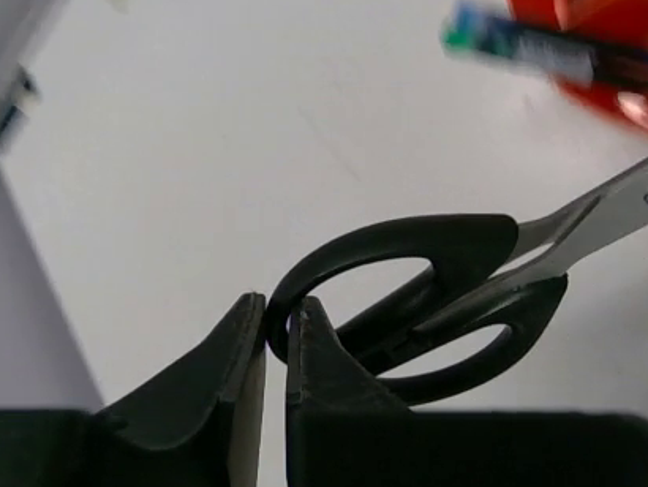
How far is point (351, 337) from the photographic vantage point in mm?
153

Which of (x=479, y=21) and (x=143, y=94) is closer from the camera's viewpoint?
(x=479, y=21)

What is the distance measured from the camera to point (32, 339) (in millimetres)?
633

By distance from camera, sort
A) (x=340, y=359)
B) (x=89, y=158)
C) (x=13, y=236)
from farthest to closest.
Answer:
(x=13, y=236) → (x=89, y=158) → (x=340, y=359)

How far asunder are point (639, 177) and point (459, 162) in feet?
0.797

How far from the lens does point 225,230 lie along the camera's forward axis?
47.6 cm

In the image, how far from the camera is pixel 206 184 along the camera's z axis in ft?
1.576

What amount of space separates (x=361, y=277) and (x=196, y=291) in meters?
0.157

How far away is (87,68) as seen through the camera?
539mm

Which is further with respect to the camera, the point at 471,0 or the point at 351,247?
the point at 471,0

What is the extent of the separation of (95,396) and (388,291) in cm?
35.5

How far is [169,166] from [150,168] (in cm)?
2.3

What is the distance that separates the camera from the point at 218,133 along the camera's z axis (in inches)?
18.32

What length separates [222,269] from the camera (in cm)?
48.5

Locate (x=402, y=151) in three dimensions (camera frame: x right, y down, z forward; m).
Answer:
(0.048, -0.057, 0.385)

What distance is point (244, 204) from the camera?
46.2cm

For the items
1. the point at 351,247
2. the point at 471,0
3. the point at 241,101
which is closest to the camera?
the point at 351,247

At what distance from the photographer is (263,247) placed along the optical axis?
1.504 feet

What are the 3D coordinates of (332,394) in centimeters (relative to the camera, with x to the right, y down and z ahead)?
(0.1, 2.1, 8.5)

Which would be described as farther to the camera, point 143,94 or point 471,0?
point 143,94

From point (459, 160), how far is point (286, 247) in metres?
0.142

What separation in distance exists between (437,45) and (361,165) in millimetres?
87

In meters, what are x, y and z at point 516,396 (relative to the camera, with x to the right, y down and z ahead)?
(0.113, 0.090, 0.369)
